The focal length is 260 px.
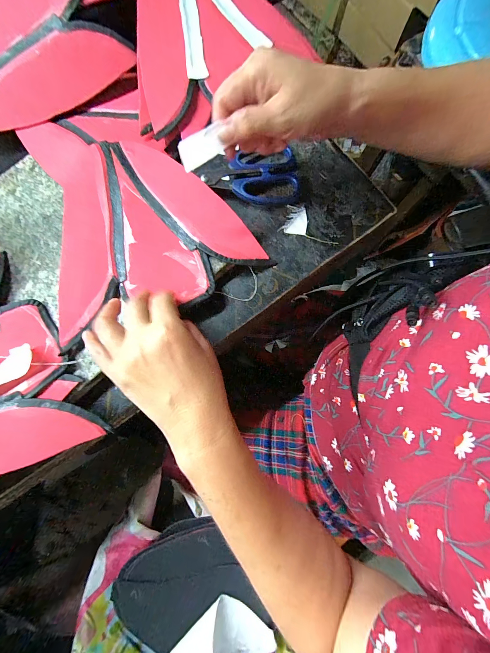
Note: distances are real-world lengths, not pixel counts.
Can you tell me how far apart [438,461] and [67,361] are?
329 mm

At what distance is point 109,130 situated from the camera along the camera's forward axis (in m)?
0.325

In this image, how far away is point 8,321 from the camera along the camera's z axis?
27.0cm

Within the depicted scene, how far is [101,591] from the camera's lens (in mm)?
392

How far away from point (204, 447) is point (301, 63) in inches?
11.49

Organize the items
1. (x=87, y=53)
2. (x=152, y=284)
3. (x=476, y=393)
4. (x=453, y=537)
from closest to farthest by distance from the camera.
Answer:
(x=453, y=537)
(x=476, y=393)
(x=152, y=284)
(x=87, y=53)

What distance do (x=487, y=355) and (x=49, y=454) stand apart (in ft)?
1.253

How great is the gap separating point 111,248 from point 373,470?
34.5cm

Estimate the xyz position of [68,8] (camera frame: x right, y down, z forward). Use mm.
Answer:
(-195, -353, 290)

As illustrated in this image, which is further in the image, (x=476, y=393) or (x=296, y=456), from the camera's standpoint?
(x=296, y=456)

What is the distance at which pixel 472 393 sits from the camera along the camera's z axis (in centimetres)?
19.1

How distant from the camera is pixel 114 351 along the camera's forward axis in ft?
0.671

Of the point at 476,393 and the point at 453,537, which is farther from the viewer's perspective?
the point at 476,393

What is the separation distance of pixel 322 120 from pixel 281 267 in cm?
13.4

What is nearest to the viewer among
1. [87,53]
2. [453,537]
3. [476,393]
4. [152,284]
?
[453,537]

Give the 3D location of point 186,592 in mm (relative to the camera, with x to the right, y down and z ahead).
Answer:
(-85, 388, 381)

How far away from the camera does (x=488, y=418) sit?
0.575ft

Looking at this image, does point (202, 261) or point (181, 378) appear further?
point (202, 261)

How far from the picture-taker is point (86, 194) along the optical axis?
0.295m

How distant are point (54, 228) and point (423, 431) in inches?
16.52

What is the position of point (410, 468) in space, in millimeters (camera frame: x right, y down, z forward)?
(127, 109, 201)

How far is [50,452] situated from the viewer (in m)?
0.249

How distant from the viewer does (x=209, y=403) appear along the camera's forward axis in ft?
0.638
